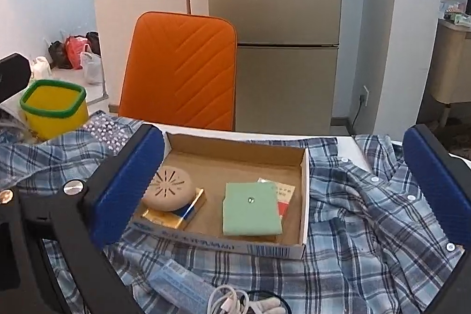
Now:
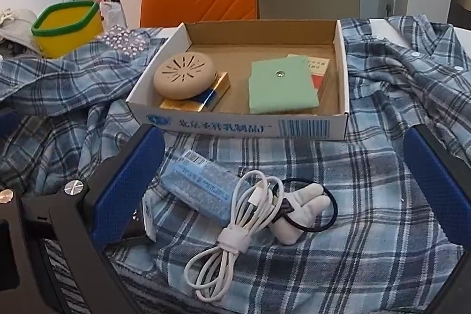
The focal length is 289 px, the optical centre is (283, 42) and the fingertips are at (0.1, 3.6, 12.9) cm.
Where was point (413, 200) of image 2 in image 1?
[354, 311]
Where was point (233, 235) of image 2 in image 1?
out of view
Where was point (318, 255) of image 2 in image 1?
out of view
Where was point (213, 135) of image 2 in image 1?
[190, 245]
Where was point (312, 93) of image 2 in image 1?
[277, 220]
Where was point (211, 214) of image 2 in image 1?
[190, 312]
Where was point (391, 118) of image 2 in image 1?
[343, 243]
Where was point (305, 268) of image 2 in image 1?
out of view
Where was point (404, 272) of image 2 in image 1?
out of view
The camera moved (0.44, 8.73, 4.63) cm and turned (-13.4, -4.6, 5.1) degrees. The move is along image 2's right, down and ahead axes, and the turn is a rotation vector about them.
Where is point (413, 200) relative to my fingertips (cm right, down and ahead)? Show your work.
In image 1: (354, 311)
Lens distortion: too large to triangulate
Depth: about 19.7 cm
Right of the camera: about 10.9 cm
Down from the camera: about 13.2 cm
Offset = (right, down, depth) - fingertips = (10.9, 13.2, 19.7) - (0.1, 3.6, 12.9) = (10.8, 9.6, 6.8) cm
Between the fingers? no
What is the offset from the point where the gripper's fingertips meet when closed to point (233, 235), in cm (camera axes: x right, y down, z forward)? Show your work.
In image 1: out of view, so can't triangulate
Depth: about 16.6 cm
Right of the camera: about -3.5 cm
Down from the camera: about 13.4 cm
Offset = (right, down, depth) - fingertips = (-3.5, 13.4, 16.6) - (0.1, 3.6, 12.9) = (-3.6, 9.8, 3.7) cm
Between the fingers? no
